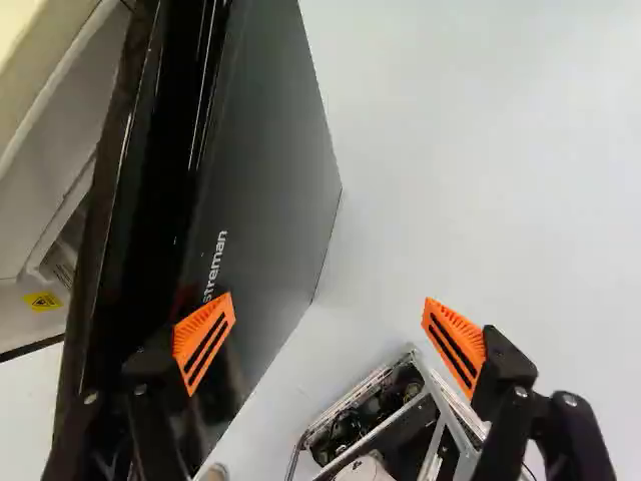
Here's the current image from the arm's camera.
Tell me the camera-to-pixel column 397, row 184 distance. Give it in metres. about 0.875 m
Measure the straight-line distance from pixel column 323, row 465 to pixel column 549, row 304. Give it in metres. about 0.953 m
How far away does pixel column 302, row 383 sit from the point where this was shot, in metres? about 0.937 m
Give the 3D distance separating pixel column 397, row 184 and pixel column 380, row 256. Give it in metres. about 0.268 m
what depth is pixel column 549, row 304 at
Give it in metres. about 0.834 m
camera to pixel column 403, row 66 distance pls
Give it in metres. about 0.859 m
